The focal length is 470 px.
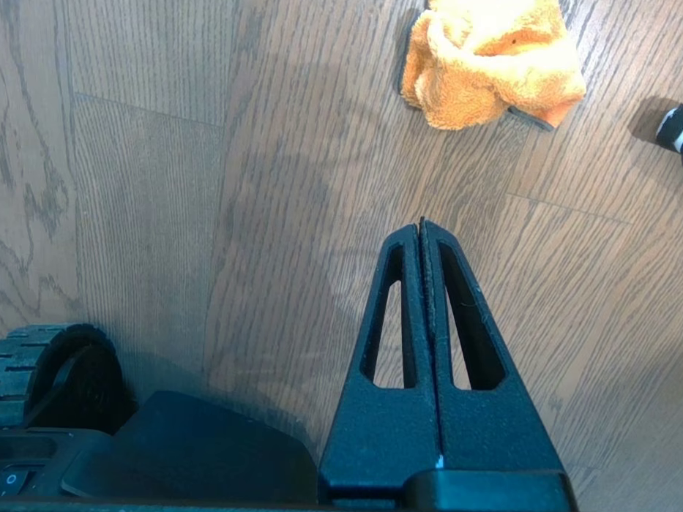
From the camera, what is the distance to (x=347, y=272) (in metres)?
0.467

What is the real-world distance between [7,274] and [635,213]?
2.037 feet

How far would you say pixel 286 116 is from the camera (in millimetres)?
409

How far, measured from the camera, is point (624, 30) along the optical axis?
0.344 m

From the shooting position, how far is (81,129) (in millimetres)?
435

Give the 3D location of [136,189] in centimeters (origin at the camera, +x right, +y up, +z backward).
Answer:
(-19.0, 6.2, -45.5)

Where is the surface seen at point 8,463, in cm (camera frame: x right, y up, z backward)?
(-23.3, -14.6, -34.9)

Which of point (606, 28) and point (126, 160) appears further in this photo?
point (126, 160)

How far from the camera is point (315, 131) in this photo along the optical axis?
1.348ft

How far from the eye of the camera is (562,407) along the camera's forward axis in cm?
51.1

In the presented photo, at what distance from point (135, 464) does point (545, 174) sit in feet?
1.303

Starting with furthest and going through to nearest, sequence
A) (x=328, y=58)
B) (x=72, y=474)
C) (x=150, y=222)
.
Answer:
(x=150, y=222) > (x=328, y=58) > (x=72, y=474)

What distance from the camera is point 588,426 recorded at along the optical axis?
1.700ft

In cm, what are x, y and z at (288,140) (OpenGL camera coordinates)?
(-4.6, 10.1, -41.8)

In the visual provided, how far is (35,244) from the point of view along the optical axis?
49.4 centimetres

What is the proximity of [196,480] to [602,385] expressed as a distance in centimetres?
41.5

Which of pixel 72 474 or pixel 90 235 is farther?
pixel 90 235

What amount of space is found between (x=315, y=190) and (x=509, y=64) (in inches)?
7.83

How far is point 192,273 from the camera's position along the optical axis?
490mm

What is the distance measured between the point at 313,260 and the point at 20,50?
0.299 m

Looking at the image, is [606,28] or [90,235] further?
[90,235]

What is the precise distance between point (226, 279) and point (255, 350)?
9.0 cm

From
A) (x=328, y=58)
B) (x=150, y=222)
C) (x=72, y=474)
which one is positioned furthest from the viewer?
(x=150, y=222)
